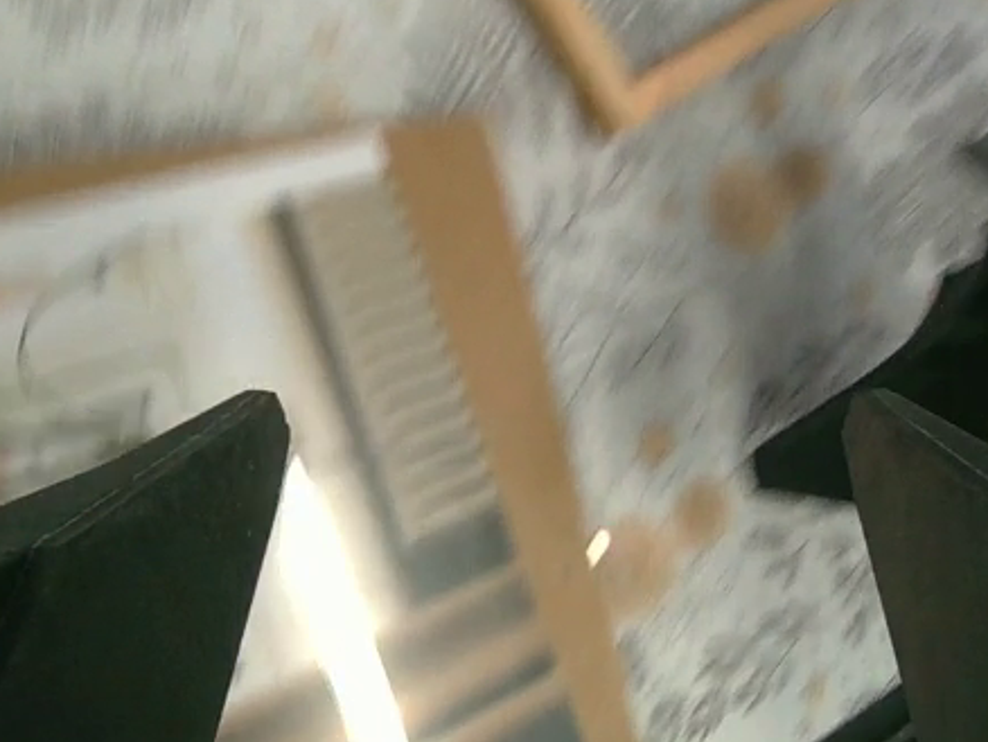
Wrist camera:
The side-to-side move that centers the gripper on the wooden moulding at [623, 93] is 1.8 cm right.
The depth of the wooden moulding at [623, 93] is 41.1 cm.
